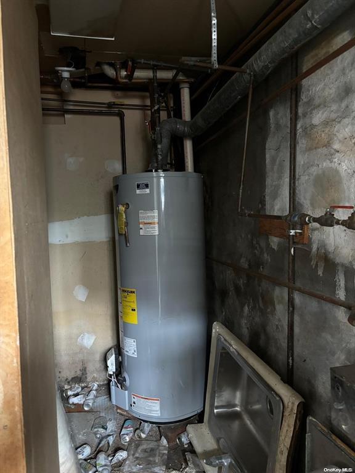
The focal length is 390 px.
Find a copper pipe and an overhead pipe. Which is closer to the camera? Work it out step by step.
Copper pipe: pixel (291, 210), depth ≈ 192.7 cm
Overhead pipe: pixel (139, 74), depth ≈ 276.9 cm
Compare the depths: 192.7 < 276.9
Closer to the camera: copper pipe
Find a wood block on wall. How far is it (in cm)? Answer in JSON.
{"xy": [282, 230], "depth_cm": 199.8}
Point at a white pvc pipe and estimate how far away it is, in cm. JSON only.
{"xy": [187, 117], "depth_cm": 283.6}
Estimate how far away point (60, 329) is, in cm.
319.4
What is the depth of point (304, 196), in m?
1.855
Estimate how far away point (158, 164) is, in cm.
268.1
